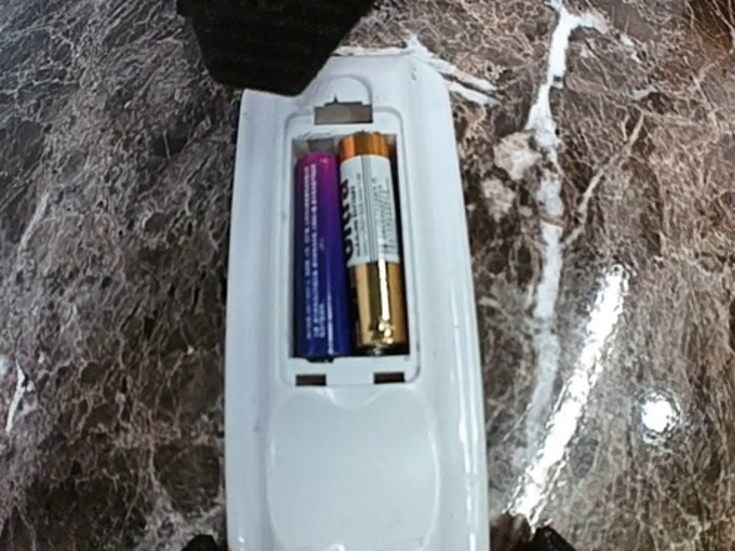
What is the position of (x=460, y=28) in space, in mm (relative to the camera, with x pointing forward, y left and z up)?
(138, -28, 74)

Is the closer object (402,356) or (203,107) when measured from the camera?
(402,356)

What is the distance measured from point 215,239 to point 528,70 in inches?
3.84

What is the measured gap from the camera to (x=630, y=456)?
0.100 meters

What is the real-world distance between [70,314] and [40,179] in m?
0.044

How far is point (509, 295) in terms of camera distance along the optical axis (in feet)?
0.367

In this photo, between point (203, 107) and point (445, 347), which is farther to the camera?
point (203, 107)

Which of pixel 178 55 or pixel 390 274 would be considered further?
pixel 178 55

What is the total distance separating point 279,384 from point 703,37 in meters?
0.180

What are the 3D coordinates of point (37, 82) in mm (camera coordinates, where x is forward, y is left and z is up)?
(136, 109, 65)

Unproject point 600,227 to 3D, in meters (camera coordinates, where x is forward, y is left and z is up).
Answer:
(0.117, -0.058, 0.012)

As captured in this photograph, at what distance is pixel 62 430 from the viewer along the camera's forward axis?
4.02 inches

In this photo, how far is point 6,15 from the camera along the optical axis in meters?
0.150

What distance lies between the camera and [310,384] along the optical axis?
0.283ft

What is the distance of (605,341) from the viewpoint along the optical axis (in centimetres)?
10.8

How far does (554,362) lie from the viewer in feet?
0.351

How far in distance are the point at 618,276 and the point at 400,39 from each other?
88mm

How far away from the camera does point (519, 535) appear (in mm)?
95

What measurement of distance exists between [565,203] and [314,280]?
6.7cm

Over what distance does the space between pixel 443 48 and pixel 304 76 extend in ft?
0.263

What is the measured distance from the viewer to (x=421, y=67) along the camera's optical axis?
111mm
